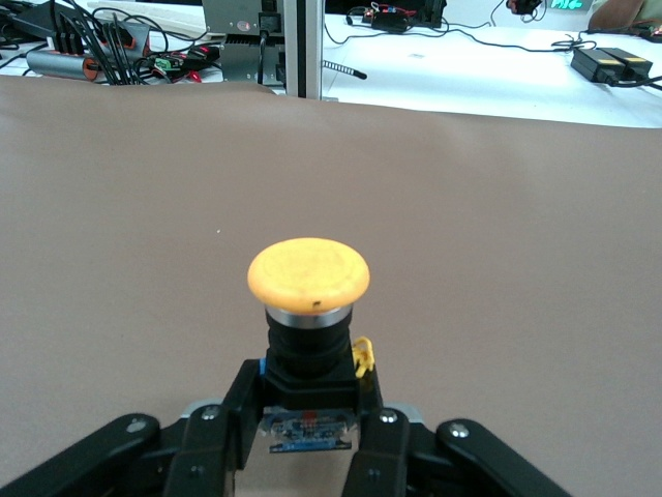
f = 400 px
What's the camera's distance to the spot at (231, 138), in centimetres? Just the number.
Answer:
42.2
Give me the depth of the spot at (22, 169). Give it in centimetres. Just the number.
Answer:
36.0
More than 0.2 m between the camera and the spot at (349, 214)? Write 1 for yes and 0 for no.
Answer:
1
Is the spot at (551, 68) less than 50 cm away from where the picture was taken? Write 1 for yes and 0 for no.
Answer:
0
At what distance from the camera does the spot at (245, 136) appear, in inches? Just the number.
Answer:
16.8
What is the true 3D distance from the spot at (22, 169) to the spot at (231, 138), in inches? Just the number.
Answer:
7.5
